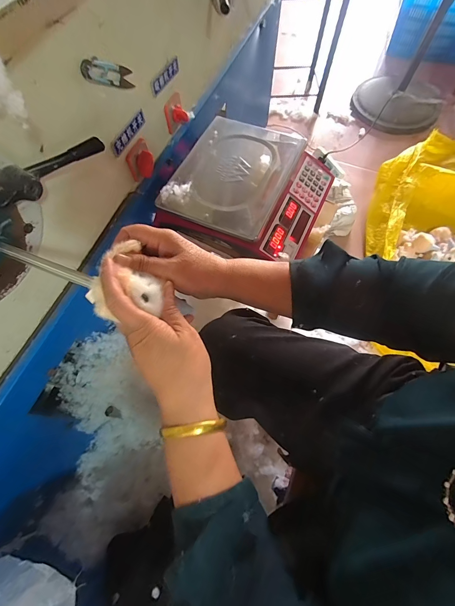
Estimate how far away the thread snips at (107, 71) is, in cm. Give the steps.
Opposite edges: (79, 68), (135, 86)
True size ≈ 8.7 cm
Size in pixels = sqrt((135 - 79)^2 + (86 - 68)^2) = 59 px
Focal length ≈ 300 px
Distance from the camera = focal length * true size / size in pixels = 300 * 8.7 / 59 = 44.2 cm
